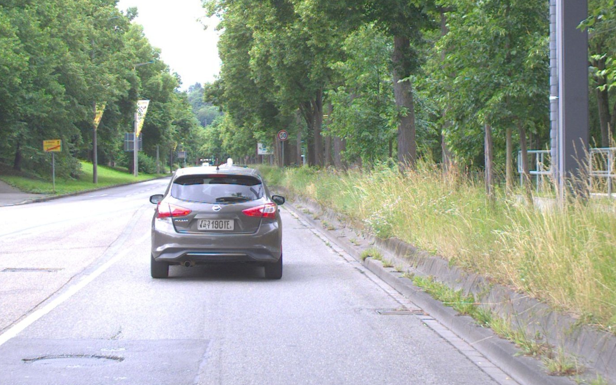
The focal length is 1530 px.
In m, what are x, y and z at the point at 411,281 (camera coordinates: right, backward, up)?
(1.28, -18.92, -1.09)

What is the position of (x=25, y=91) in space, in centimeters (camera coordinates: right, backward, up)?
(-1422, -7667, 504)

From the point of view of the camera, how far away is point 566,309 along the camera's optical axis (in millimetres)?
12229

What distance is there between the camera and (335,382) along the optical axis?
10.9m

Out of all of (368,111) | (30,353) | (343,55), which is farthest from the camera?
(343,55)

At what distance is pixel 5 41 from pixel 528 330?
184ft

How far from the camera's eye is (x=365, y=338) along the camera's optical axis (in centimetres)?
1369

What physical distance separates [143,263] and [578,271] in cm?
1239

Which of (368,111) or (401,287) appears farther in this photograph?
(368,111)

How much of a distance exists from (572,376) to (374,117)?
3840 centimetres

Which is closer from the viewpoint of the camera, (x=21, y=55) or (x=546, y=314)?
(x=546, y=314)

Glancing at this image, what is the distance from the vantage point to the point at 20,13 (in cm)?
7601

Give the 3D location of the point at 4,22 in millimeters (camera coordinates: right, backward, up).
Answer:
(-12756, -63953, 7126)

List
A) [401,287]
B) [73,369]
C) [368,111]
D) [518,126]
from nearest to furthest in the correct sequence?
[73,369] < [401,287] < [518,126] < [368,111]

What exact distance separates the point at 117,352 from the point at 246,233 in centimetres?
711

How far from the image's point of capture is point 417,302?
1747 centimetres

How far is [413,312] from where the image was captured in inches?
636

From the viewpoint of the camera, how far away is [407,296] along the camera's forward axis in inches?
714

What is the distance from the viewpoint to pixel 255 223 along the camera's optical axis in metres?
19.5

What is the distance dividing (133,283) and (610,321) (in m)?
9.85

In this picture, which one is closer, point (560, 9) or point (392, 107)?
point (560, 9)

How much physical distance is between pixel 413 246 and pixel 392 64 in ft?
85.1

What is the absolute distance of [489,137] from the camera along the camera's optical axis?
88.6 ft
